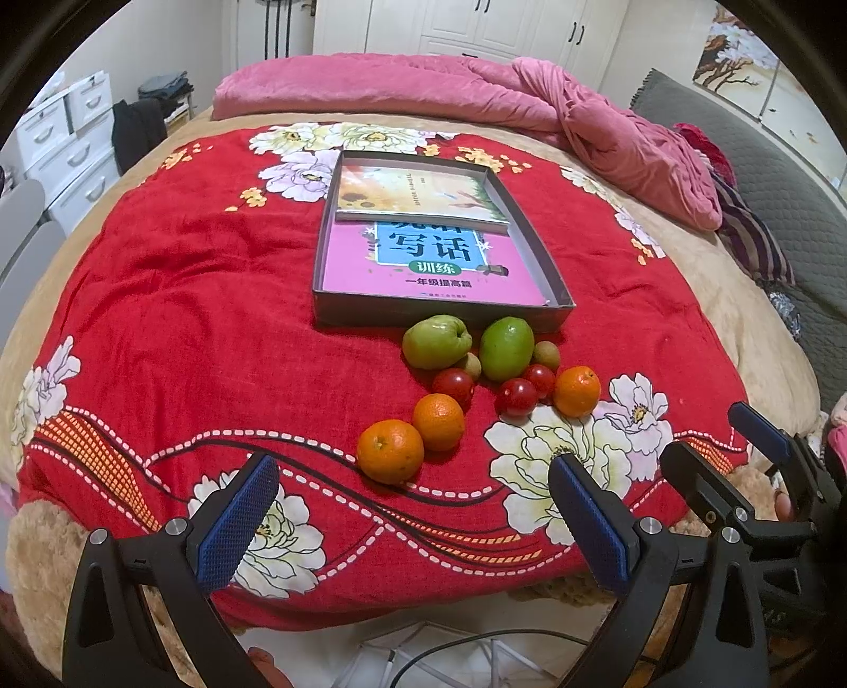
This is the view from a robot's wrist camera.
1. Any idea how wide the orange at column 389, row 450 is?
41 millimeters
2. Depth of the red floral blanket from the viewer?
208 millimeters
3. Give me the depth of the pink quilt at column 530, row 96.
636 millimeters
